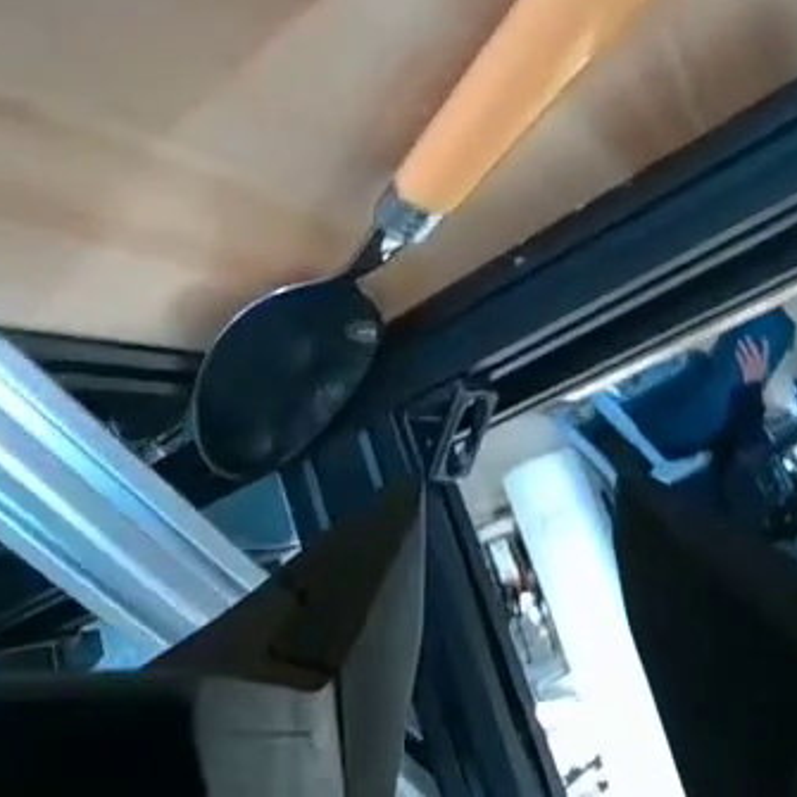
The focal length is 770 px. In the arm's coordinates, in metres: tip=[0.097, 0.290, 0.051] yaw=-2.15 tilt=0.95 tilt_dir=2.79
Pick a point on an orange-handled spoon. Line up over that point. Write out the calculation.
Orange-handled spoon: pixel (500, 105)
Where the gripper would land: (386, 112)
Gap right in the picture ≈ 0.016 m
Gap up in the picture ≈ 0.009 m
Picture right, in the arm's axes = (cos(yaw), sin(yaw)) = (cos(-2.15), sin(-2.15)) = (-0.547, -0.837)
Picture up, in the arm's axes = (-sin(yaw), cos(yaw)) = (0.837, -0.547)
Move = gap right * picture right + gap up * picture up = 0.016 * (-0.547, -0.837) + 0.009 * (0.837, -0.547) = (-0.001, -0.018) m
Goal = tip + move = (0.097, 0.290) + (-0.001, -0.018) = (0.096, 0.272) m
Distance to move = sqrt((-0.001)^2 + (-0.018)^2) = 0.018 m
Already lined up (within 0.02 m)? 0.018 < 0.02, so yes
